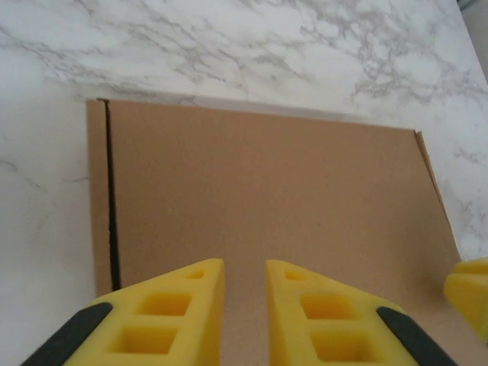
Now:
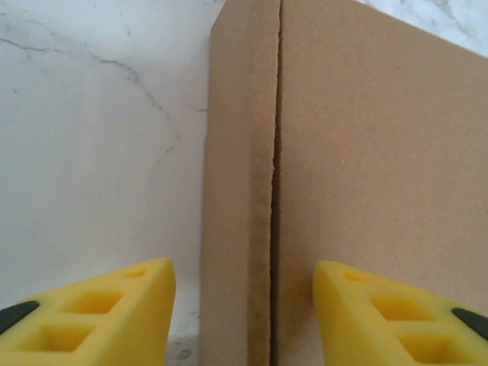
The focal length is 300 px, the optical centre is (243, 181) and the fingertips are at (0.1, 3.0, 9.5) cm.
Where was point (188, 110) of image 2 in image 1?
[64, 182]
